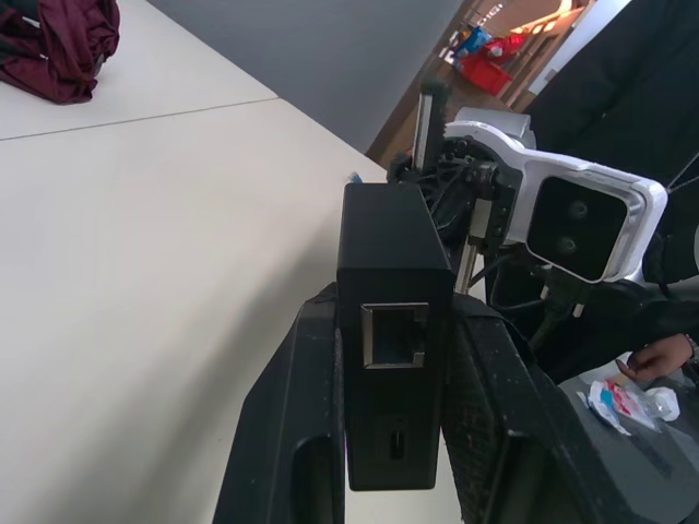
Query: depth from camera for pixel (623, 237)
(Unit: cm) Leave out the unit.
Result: 16.5
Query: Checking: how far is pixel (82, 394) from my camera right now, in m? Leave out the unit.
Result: 0.182
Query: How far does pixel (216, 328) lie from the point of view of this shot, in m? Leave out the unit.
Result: 0.249
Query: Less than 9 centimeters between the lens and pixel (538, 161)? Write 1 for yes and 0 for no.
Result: 0
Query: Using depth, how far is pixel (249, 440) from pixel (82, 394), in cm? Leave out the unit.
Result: 16.1
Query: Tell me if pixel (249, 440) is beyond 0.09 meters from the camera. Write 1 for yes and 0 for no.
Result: 0
